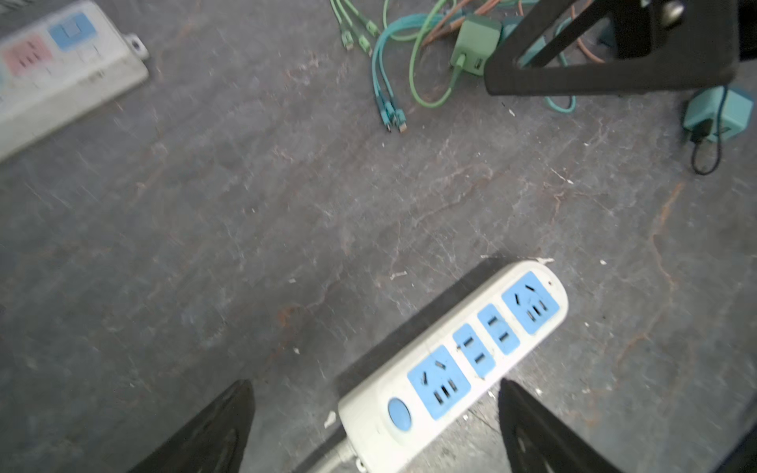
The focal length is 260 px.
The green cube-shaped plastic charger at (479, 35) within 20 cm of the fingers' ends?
no

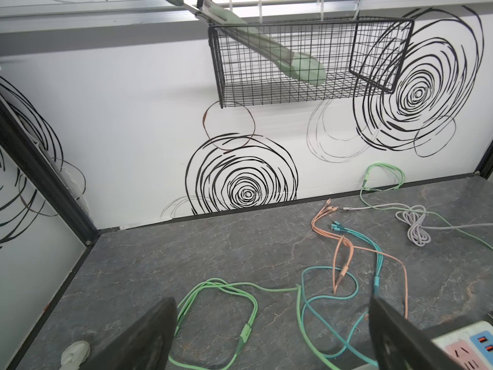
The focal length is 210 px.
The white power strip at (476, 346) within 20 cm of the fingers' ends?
no

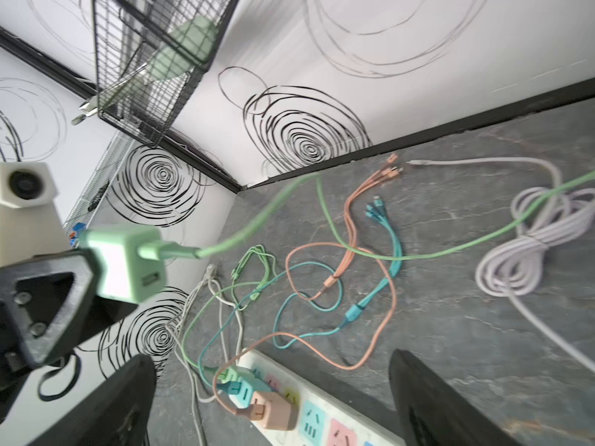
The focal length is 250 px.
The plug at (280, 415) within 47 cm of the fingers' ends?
yes

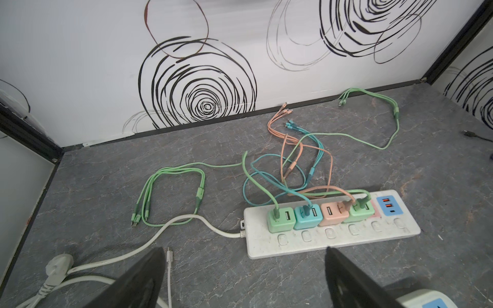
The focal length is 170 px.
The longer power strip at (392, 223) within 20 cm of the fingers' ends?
no

